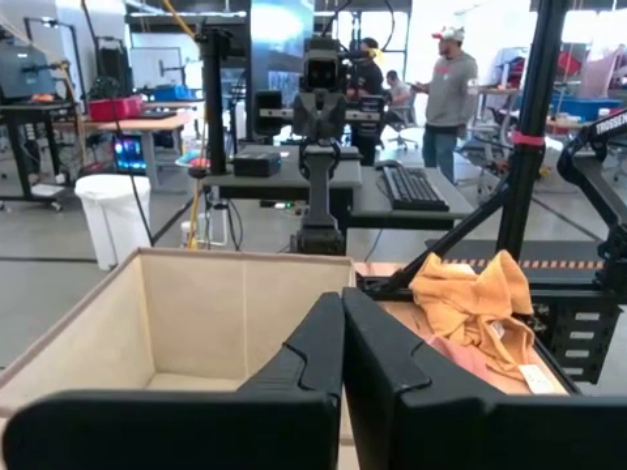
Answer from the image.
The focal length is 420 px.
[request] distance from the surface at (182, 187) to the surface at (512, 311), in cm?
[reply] roughly 364.7 centimeters
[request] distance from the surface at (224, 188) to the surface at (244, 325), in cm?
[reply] roughly 65.8 centimeters
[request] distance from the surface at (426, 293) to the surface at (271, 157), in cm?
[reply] roughly 62.0 centimeters
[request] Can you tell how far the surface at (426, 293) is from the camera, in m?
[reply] Roughly 0.769 meters from the viewpoint.
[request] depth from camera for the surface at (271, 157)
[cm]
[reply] The surface at (271, 157) sits about 118.7 centimeters away.
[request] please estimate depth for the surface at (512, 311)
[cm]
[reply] 68.4 centimeters or so.
